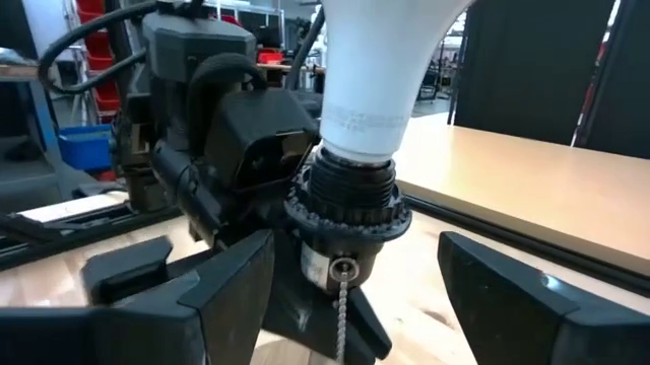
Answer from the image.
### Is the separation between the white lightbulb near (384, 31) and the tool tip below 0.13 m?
yes

